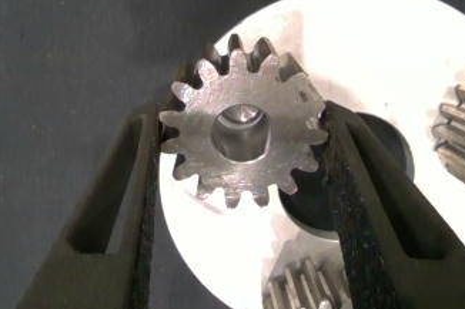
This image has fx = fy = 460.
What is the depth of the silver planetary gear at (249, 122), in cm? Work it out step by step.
Real size ≈ 3.7 cm
Edge pixels: (195, 174), (302, 72)
Size in pixels = √((302 − 195)² + (174 − 72)²) = 148 px
Depth = focal length × real size / size in pixels = 460 × 3.7 / 148 = 11.5 cm
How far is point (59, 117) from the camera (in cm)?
17.0
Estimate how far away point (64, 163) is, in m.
0.174
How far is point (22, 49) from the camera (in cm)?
16.3
